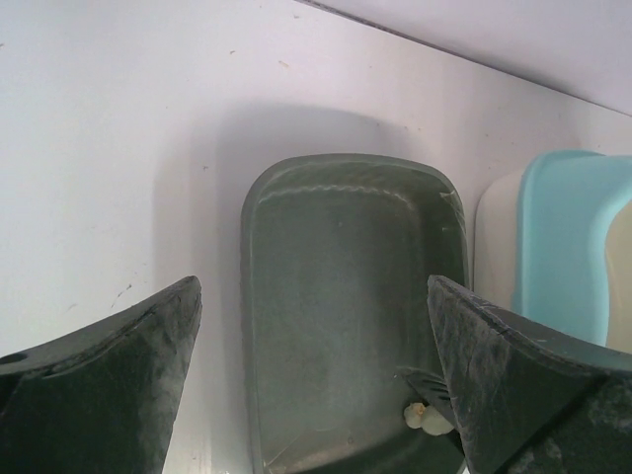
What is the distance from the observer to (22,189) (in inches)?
11.26

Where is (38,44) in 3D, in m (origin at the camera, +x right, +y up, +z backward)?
(-0.217, 0.149, -0.293)

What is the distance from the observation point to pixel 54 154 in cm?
29.6

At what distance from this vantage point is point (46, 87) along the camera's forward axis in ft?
0.968

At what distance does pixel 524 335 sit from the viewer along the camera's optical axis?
0.087 meters

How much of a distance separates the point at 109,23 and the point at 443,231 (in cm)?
38.2

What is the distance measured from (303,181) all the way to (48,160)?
0.697 ft

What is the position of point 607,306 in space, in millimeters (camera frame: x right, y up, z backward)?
(293, -70, -386)

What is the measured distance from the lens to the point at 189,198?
344 millimetres

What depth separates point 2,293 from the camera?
0.278m

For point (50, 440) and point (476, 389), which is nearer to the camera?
point (50, 440)

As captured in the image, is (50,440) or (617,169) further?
(617,169)

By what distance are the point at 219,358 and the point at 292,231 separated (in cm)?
14.0

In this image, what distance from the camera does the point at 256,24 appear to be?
0.380 m

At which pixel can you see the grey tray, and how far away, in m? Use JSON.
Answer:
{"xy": [336, 257], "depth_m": 0.414}

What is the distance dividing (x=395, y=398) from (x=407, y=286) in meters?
0.131

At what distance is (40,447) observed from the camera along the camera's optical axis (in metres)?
0.066
